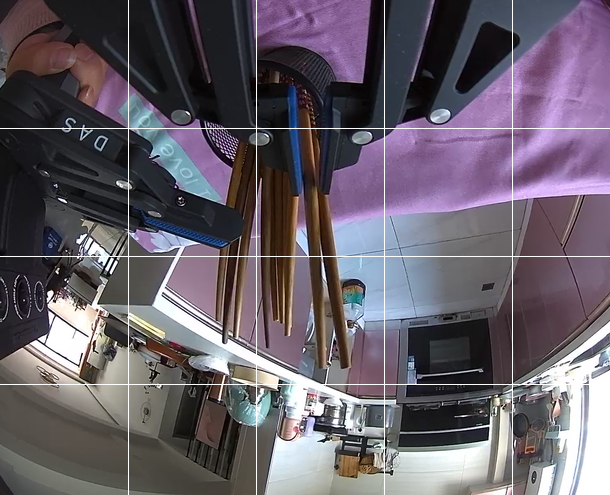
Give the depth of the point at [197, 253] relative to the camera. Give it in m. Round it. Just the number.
0.8
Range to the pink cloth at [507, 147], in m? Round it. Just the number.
0.2
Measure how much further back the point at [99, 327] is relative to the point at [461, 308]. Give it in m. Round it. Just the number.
2.5
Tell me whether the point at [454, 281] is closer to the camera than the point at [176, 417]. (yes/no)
Yes
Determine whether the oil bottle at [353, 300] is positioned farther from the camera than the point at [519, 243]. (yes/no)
Yes
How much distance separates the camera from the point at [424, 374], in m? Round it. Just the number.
1.7
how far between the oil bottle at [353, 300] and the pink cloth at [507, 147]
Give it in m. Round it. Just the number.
1.6
